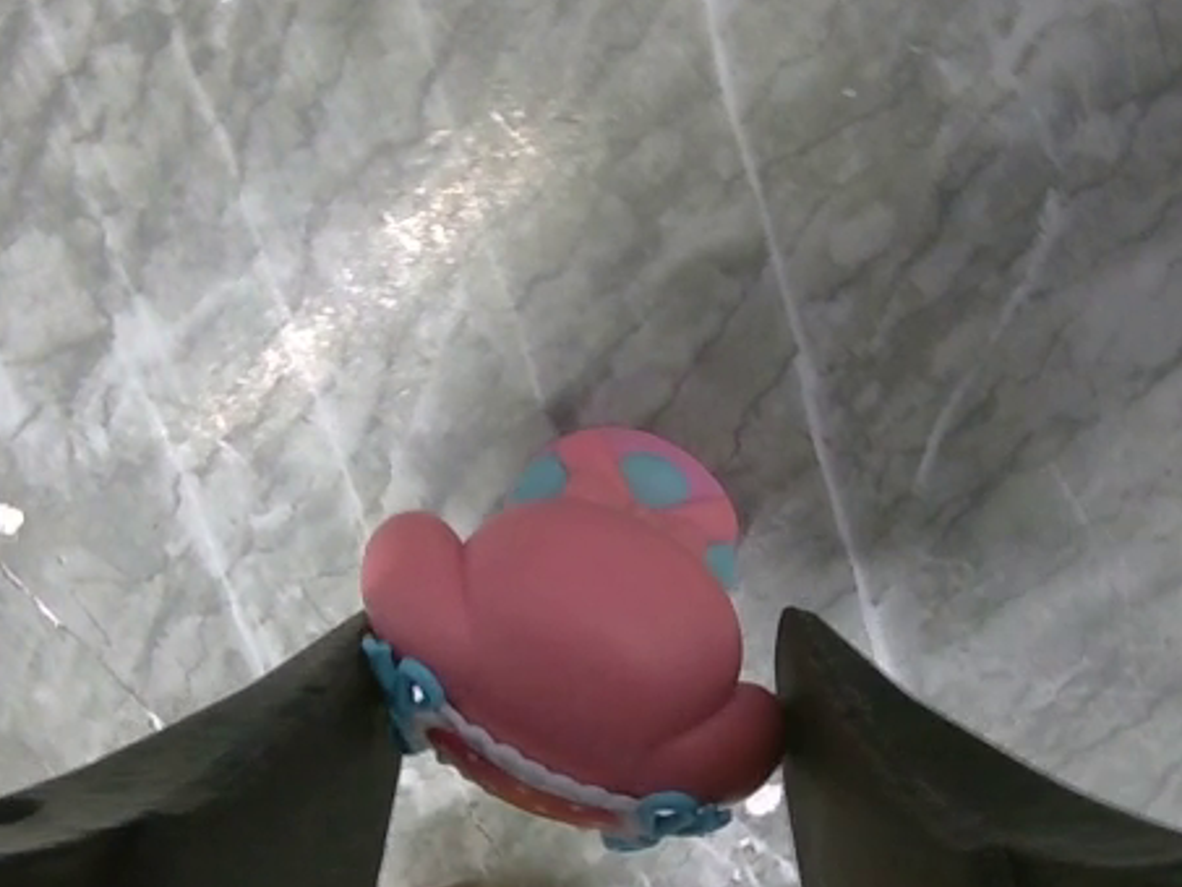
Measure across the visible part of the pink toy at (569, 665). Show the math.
True size ≈ 5.0 cm
Edges: (527, 472), (608, 842)
Size in the image = sqrt((608 - 527)^2 + (842 - 472)^2) = 379 px
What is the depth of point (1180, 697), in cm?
16.6
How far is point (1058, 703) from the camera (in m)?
0.169
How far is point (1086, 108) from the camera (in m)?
0.136
